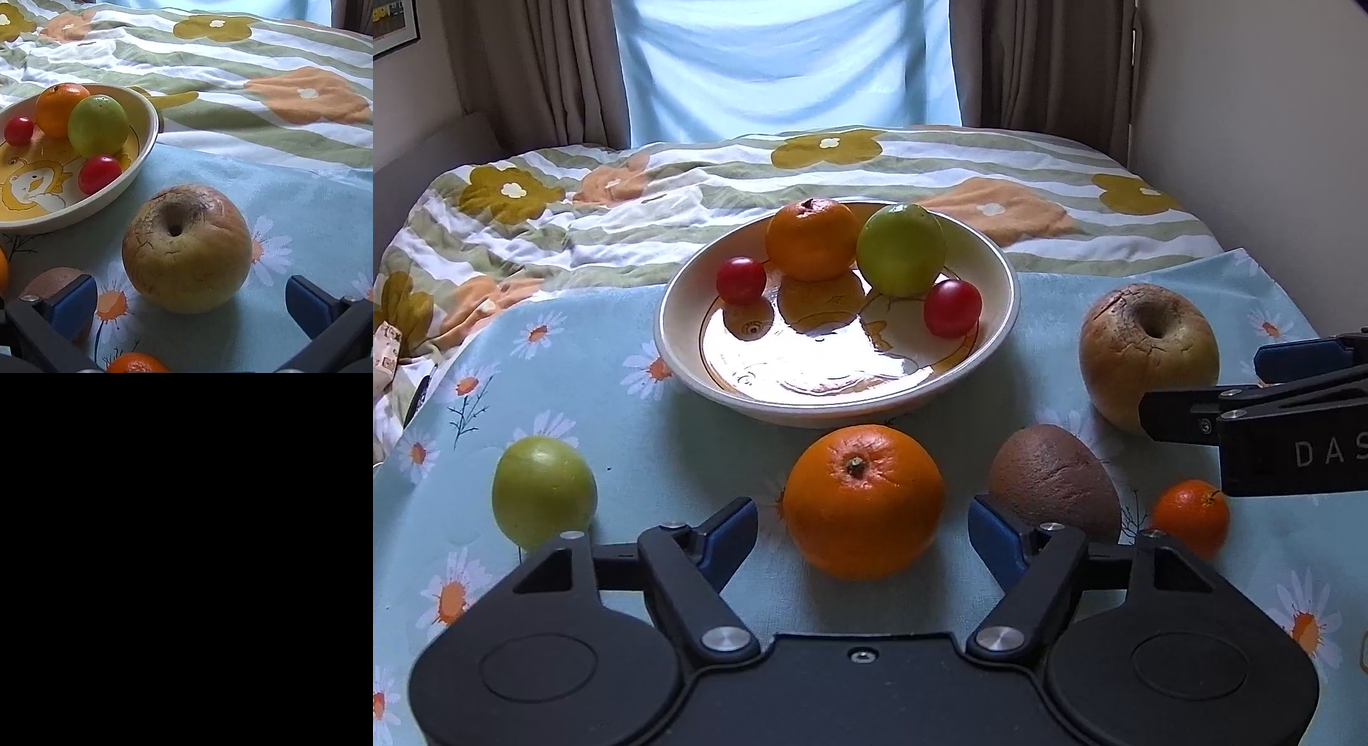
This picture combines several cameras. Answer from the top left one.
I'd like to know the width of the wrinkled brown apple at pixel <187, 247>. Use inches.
about 2.7 in
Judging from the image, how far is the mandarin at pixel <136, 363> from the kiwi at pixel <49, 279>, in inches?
about 2.8 in
